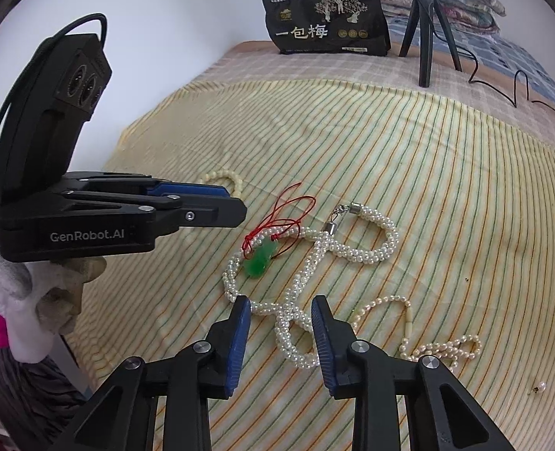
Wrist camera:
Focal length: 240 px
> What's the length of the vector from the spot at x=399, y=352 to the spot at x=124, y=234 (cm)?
15.5 cm
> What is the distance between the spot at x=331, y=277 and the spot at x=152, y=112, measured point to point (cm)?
47.9 cm
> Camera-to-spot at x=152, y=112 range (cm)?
40.7 cm
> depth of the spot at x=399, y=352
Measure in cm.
11.1 cm
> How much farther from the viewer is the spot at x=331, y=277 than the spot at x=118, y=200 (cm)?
5.4 cm
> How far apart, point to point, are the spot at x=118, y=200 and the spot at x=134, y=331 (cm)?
14.2 cm
